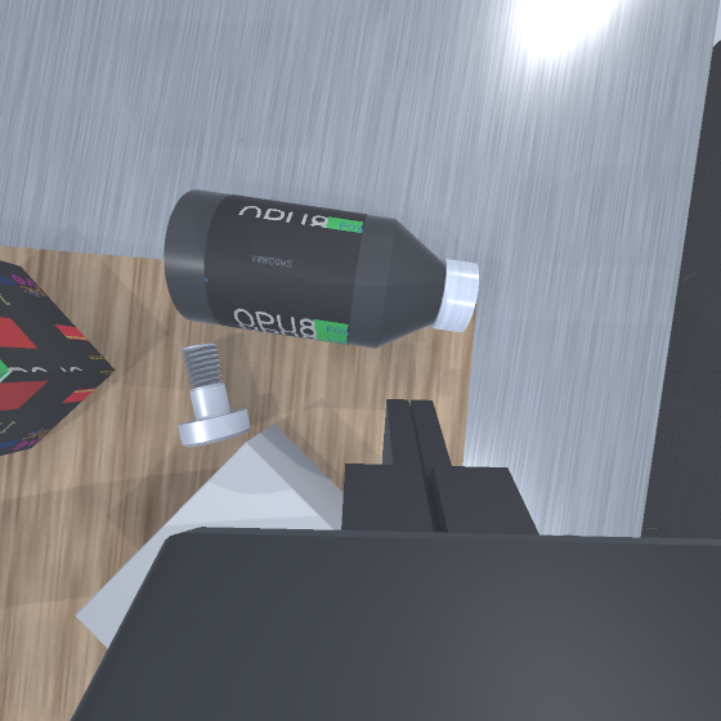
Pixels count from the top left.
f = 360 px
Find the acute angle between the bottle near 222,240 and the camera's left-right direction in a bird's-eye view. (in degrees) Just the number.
9

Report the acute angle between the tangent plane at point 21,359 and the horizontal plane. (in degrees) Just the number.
90

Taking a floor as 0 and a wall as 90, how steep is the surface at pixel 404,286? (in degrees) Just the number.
34

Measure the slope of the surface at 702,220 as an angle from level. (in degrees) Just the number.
90

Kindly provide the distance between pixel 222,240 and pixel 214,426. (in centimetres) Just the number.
7.8

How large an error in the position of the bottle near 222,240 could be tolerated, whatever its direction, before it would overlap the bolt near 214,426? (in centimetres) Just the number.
1.0

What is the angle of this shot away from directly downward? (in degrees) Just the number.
1

